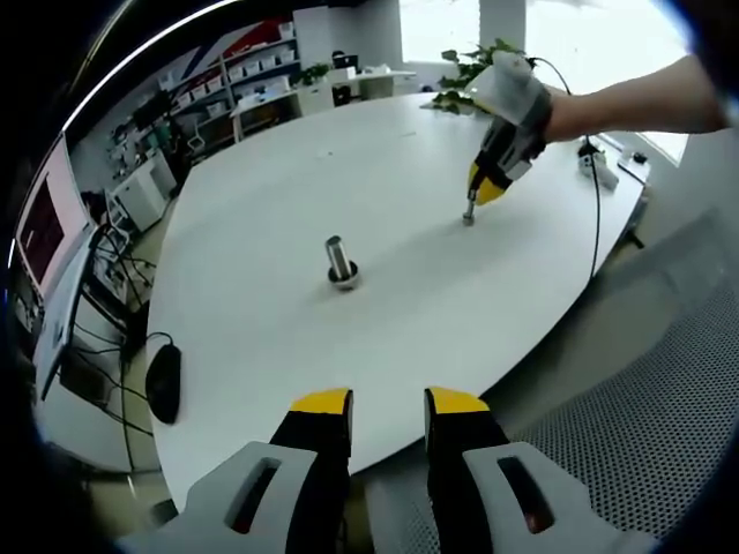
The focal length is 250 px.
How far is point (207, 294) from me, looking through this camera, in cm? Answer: 30.3 centimeters
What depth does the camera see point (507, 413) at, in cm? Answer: 18.9 centimeters
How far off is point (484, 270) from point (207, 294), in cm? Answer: 39.9 centimeters
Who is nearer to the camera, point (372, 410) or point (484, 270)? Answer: point (372, 410)
